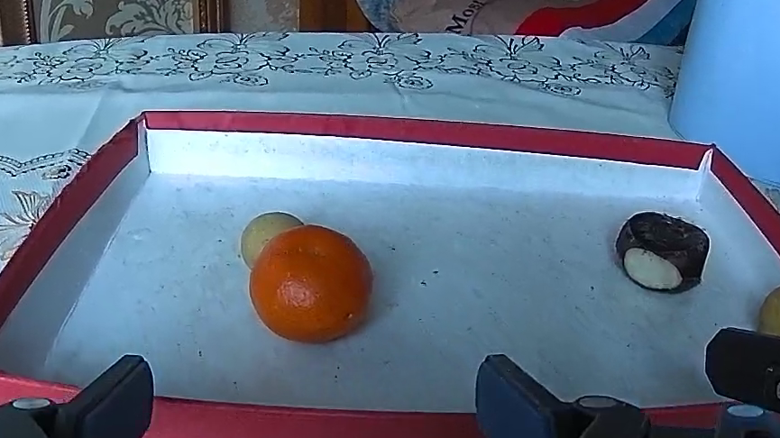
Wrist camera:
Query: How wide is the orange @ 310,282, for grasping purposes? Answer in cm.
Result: 4.2 cm
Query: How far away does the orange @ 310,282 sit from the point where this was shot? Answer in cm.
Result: 22.9 cm
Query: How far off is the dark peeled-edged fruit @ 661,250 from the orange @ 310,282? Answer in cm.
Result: 15.0 cm
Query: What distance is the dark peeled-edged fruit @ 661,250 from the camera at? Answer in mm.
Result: 258 mm
